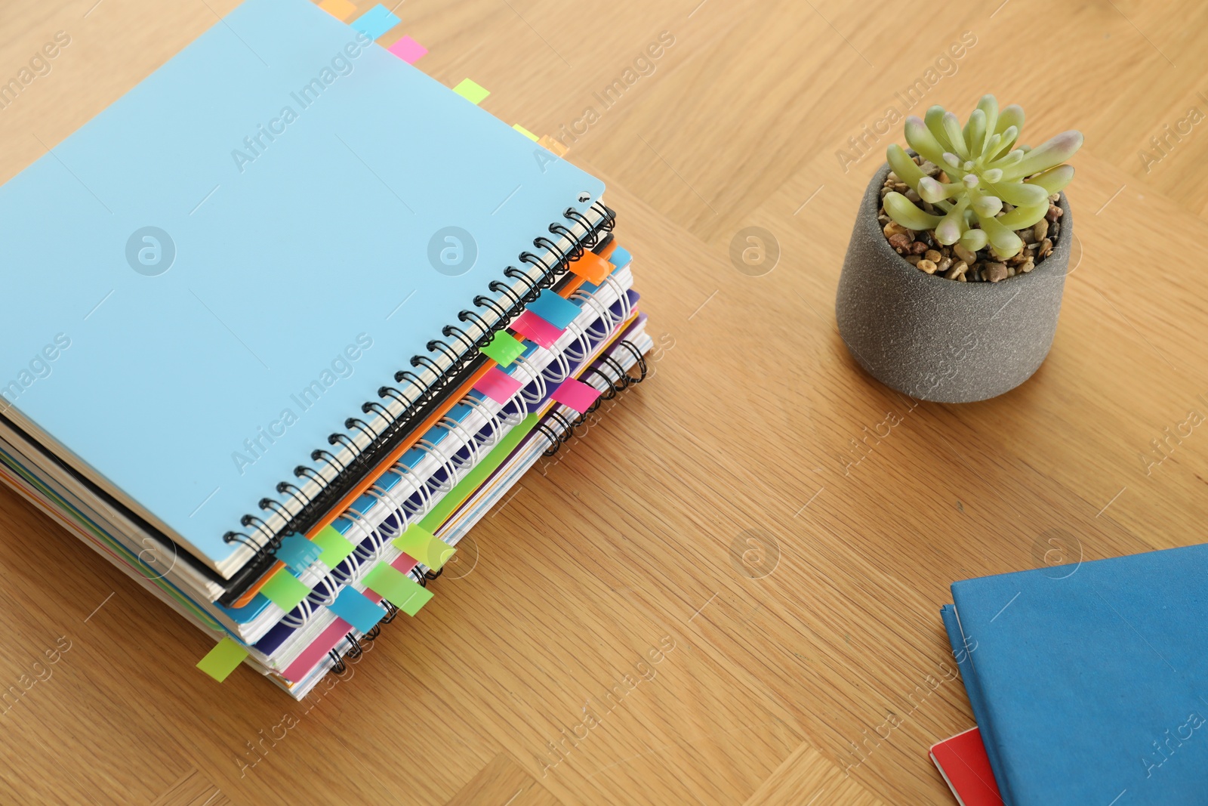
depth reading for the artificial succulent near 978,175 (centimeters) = 63.2
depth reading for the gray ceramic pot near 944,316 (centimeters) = 65.3
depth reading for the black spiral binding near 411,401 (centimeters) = 61.7
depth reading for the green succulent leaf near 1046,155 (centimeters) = 62.6
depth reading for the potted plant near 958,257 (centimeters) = 64.7
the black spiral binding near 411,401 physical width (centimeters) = 1.8
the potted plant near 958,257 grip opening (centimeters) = 8.1
